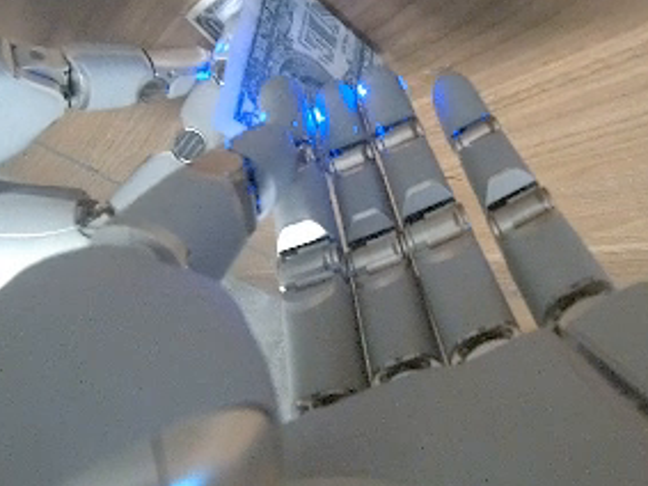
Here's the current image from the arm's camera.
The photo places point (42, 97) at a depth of 195 millimeters.
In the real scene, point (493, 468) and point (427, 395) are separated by 14 millimeters, point to point.
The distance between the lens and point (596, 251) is 348 millimeters.
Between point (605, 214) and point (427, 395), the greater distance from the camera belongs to point (605, 214).
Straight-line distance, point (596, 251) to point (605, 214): 61 millimeters.
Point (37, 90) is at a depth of 193 millimeters.
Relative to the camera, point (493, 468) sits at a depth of 59 millimeters.
